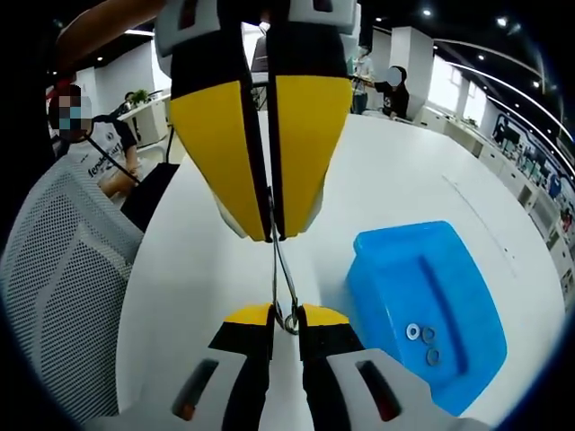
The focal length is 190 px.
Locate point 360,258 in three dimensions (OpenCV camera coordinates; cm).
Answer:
(5.1, 2.7, 12.6)

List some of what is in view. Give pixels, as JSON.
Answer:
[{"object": "grey mesh chair", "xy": [63, 287]}]

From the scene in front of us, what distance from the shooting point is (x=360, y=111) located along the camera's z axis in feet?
6.667

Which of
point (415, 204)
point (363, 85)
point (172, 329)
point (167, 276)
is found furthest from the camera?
point (363, 85)

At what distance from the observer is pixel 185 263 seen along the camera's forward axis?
17.1 centimetres

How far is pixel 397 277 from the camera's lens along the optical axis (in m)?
0.161

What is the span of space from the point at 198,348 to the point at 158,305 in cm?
5.8

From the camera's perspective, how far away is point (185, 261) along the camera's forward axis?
0.172 metres

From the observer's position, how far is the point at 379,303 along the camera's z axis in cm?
10.4

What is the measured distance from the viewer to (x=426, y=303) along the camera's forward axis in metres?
0.138

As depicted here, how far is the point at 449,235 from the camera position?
0.464 feet

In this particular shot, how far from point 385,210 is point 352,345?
0.213m

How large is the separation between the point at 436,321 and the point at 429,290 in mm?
36

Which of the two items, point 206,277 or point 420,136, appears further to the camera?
point 420,136

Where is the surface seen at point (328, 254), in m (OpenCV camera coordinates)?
(0.040, 0.035, 0.185)

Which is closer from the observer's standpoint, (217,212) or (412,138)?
(217,212)

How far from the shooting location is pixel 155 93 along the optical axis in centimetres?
271.3

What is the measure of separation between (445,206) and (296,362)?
0.328 meters
